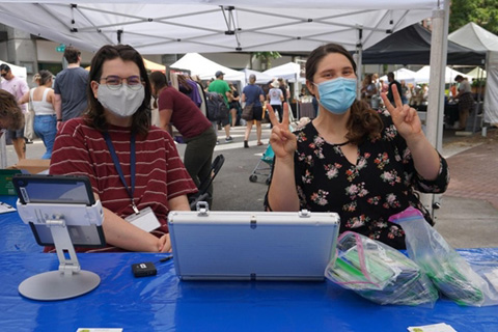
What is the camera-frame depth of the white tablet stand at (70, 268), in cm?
142.9
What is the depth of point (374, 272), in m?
1.334
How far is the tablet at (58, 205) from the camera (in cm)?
139.6
